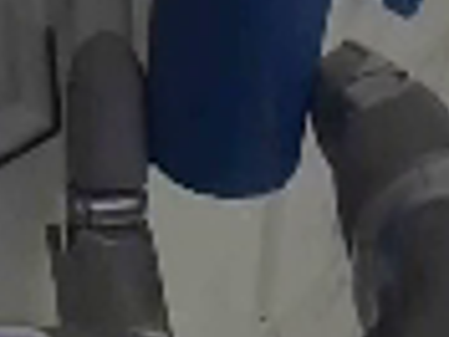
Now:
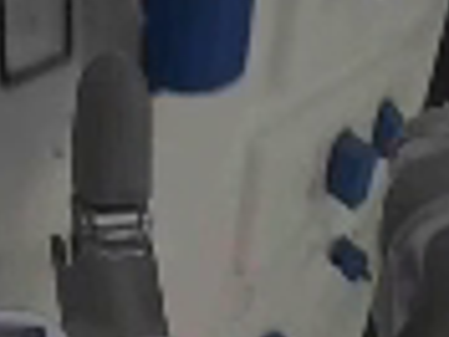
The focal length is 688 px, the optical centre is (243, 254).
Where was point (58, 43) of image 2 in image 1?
[44, 116]
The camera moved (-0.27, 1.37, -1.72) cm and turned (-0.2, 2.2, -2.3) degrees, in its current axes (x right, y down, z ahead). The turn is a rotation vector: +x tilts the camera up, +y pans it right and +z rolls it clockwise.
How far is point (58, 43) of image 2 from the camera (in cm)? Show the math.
Same point in image 1: (44, 116)
Lens distortion: too large to triangulate
Estimated depth ≈ 14.8 cm
